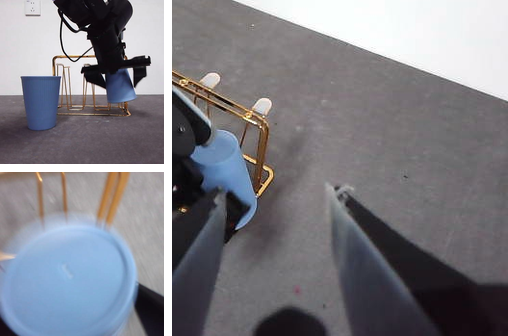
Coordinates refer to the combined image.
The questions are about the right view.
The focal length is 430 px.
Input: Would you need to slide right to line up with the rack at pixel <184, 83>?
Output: No.
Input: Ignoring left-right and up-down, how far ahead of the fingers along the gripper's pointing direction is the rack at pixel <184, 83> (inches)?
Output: 14.4 in.
